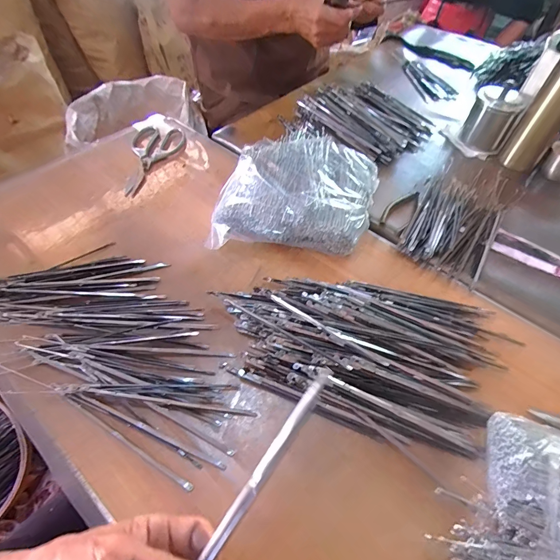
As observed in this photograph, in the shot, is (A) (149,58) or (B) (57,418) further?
(A) (149,58)

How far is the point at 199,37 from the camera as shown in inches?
28.85

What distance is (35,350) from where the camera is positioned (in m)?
0.376

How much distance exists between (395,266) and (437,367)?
6.48 inches

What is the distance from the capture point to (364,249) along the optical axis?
1.665 ft

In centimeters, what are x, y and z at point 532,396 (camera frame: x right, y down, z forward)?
(28.0, 13.0, 37.7)

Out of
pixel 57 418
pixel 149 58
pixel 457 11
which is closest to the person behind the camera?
pixel 57 418

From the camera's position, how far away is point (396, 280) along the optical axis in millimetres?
486

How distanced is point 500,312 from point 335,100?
19.33 inches

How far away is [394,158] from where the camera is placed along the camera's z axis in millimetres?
625

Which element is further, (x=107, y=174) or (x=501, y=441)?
(x=107, y=174)

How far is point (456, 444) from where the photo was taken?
0.340 metres

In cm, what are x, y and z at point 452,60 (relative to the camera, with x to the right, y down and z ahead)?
(44.9, -57.1, 88.4)

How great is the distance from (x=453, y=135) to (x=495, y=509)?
649mm

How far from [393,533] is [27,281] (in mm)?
488

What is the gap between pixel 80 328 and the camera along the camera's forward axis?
1.317ft

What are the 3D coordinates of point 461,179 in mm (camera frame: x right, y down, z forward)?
(307, -170, 573)

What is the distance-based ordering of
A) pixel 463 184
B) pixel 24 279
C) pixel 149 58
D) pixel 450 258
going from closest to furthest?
pixel 24 279 < pixel 450 258 < pixel 463 184 < pixel 149 58

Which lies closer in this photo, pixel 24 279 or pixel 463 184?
pixel 24 279

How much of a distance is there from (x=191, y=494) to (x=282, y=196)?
0.378 m

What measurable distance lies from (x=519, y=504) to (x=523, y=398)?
0.452ft

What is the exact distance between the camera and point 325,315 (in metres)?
0.398

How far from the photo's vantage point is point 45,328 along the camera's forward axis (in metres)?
0.395
